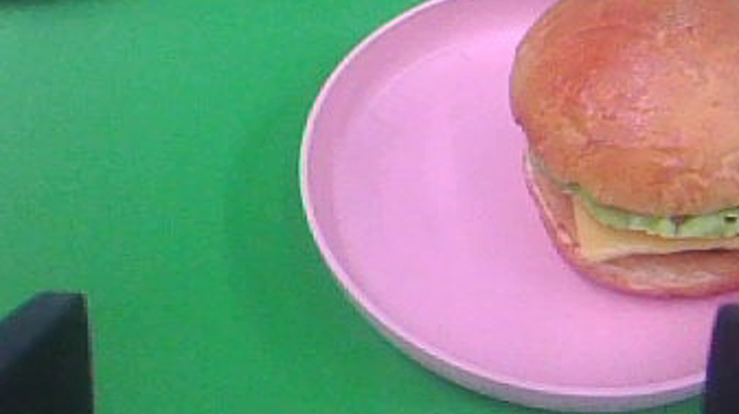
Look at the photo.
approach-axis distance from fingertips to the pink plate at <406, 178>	12.0in
